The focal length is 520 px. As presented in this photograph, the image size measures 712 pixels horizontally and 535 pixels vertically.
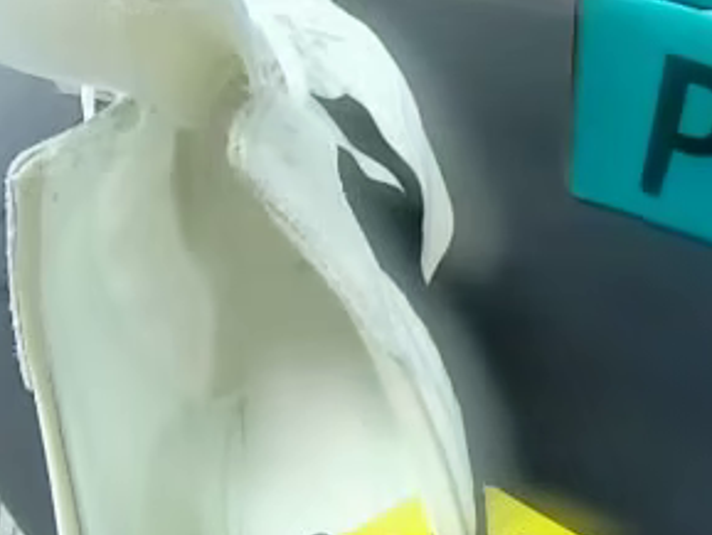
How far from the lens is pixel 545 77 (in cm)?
40.8

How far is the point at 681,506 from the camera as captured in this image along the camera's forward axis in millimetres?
204

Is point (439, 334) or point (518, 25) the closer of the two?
point (439, 334)

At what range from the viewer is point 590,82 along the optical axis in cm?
25.3

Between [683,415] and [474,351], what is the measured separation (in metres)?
0.125

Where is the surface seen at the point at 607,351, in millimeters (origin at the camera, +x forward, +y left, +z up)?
(264, -139, -47)

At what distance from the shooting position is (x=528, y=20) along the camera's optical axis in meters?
0.469

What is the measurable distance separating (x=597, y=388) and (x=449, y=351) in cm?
8.7

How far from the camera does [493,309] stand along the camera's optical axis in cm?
29.9

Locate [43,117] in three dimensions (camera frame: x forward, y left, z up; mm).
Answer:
(667, 488, 227)

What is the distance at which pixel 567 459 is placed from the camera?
0.782 feet

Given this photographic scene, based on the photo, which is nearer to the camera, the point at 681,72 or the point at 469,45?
the point at 681,72

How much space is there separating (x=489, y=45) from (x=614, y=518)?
0.416 metres

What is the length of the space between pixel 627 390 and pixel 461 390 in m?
0.092

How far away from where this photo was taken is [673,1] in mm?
401

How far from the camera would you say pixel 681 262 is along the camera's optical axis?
27.9 cm

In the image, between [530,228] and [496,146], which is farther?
[496,146]
